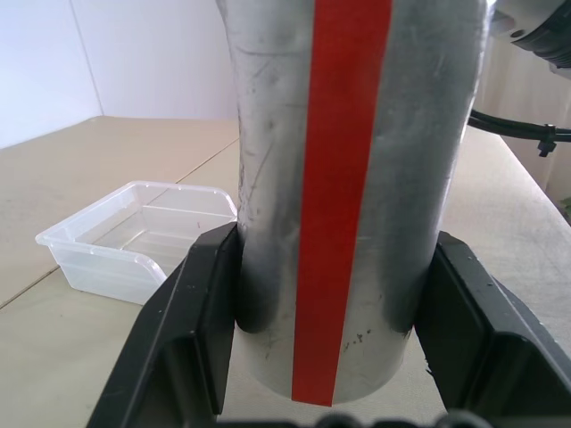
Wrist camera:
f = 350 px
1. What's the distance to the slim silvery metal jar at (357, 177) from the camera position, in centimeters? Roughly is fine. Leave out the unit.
6
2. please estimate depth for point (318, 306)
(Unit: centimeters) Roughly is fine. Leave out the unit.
7
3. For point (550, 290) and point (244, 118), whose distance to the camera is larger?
point (550, 290)
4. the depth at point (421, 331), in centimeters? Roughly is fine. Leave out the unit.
8
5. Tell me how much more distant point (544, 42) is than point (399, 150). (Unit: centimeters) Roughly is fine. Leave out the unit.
15
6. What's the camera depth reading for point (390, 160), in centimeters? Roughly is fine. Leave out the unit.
6
